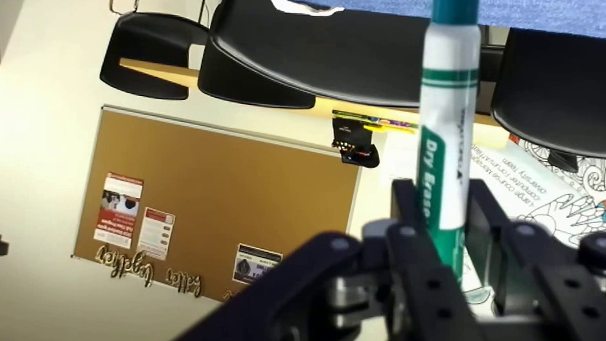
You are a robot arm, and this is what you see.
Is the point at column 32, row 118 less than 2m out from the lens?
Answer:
No
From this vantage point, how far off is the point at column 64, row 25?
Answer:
About 3.60m
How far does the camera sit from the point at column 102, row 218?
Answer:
About 3.37m
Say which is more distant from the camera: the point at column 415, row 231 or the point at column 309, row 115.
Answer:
The point at column 309, row 115
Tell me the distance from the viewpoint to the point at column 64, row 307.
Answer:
About 3.45m
